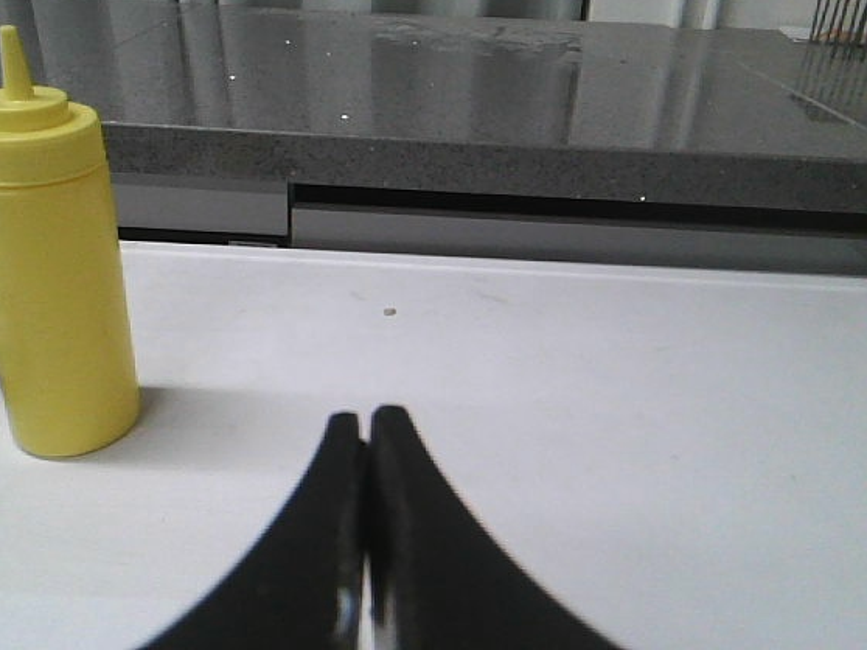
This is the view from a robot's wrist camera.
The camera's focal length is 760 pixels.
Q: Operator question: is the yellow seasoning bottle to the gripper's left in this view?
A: Yes.
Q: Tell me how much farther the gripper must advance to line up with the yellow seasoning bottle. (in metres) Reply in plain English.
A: 0.204m ahead.
